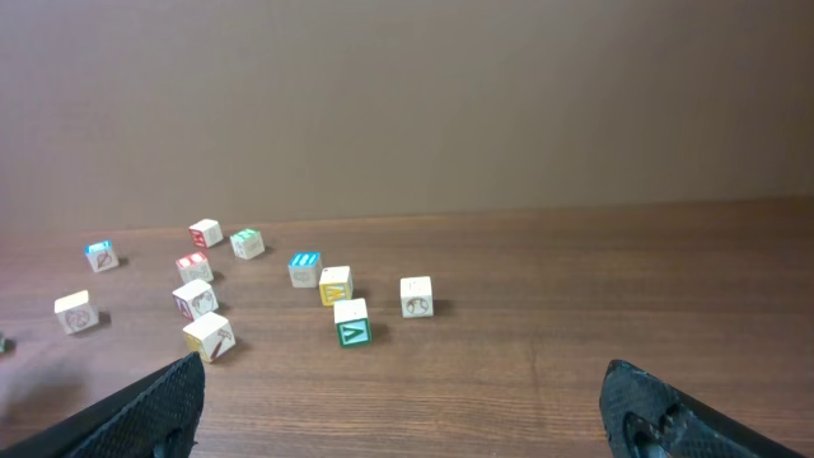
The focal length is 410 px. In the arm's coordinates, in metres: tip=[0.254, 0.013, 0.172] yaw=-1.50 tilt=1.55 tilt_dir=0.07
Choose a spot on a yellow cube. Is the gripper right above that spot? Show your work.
Yellow cube: at (335, 280)
Where the gripper would land: below the picture
Offset right in the picture ≈ -0.085 m
Offset up in the picture ≈ 0.292 m
Picture right, in the arm's axes = (cos(yaw), sin(yaw)) = (cos(-1.50), sin(-1.50)) = (0.071, -0.997)
Picture up, in the arm's axes = (-sin(yaw), cos(yaw)) = (0.997, 0.071)
Move = offset right * picture right + offset up * picture up = -0.085 * (0.071, -0.997) + 0.292 * (0.997, 0.071) = (0.285, 0.105) m
Target = tip + move = (0.254, 0.013) + (0.285, 0.105) = (0.539, 0.118) m
Distance to move = sqrt(0.285^2 + 0.105^2) = 0.304 m
Lined up (within 0.02 m)? 0.304 >= 0.02, so no
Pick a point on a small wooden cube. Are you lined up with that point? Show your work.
Small wooden cube: at (207, 332)
Where the gripper would land: below the picture
Offset right in the picture ≈ -0.190 m
Offset up in the picture ≈ 0.220 m
Picture right, in the arm's axes = (cos(yaw), sin(yaw)) = (cos(-1.50), sin(-1.50)) = (0.071, -0.997)
Picture up, in the arm's axes = (-sin(yaw), cos(yaw)) = (0.997, 0.071)
Move = offset right * picture right + offset up * picture up = -0.190 * (0.071, -0.997) + 0.220 * (0.997, 0.071) = (0.206, 0.205) m
Target = tip + move = (0.254, 0.013) + (0.206, 0.205) = (0.460, 0.218) m
Distance to move = sqrt(0.206^2 + 0.205^2) = 0.291 m
Lined up (within 0.02 m)? 0.291 >= 0.02, so no
